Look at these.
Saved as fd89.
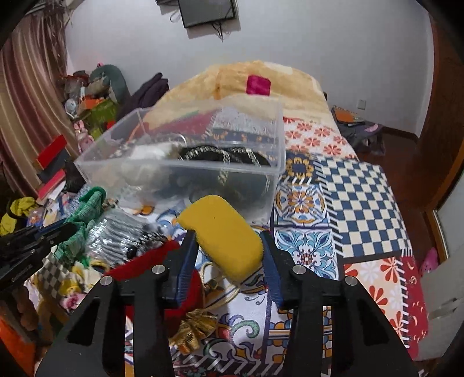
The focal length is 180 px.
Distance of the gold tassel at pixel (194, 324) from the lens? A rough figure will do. 101 millimeters, roughly.
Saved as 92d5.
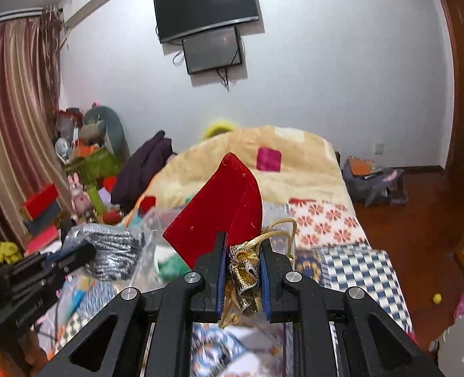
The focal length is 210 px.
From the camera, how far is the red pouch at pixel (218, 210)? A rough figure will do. 135 millimeters from the camera.
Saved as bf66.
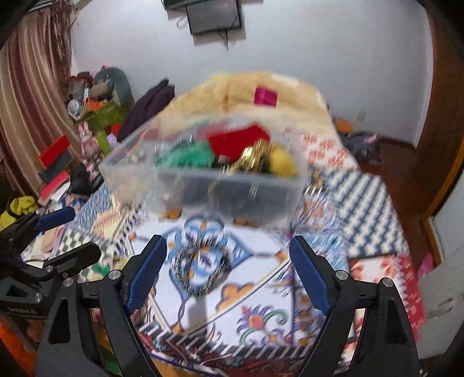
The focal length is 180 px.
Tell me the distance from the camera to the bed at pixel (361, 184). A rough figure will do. 238 millimeters from the camera.
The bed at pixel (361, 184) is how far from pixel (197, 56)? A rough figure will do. roughly 1501 millimeters
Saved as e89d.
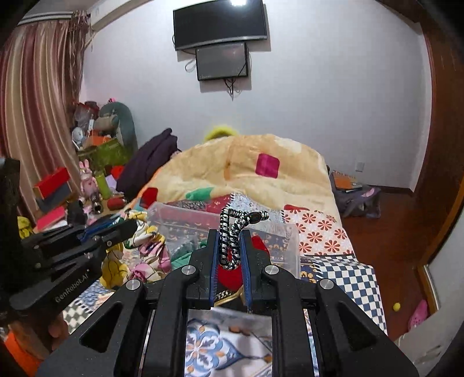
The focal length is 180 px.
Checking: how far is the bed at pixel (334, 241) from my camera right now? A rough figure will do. Roughly 374 millimeters.
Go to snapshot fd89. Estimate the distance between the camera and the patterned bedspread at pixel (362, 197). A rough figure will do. Looks like 183 millimeters.
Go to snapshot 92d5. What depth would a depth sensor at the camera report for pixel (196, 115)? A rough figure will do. Roughly 1501 millimeters from the viewpoint.
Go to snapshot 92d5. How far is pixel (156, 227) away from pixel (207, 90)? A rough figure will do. About 1291 millimeters.
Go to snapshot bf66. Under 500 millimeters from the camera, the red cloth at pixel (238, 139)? yes
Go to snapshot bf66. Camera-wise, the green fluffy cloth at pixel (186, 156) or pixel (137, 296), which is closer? The closer one is pixel (137, 296).
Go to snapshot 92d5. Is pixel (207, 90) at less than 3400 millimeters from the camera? yes
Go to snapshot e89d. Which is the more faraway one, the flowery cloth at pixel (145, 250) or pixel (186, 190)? pixel (186, 190)
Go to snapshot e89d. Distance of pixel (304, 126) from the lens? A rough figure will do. The camera is 1285 millimeters from pixel (304, 126).
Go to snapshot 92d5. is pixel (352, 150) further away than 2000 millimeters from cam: no
